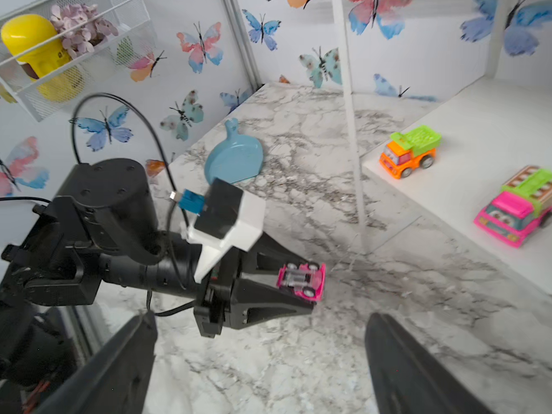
With 15 cm more along my pointing direction, would I still be short of the truck at pixel (519,210)? No
Is the truck at pixel (519,210) right of the gripper or left of it? Right
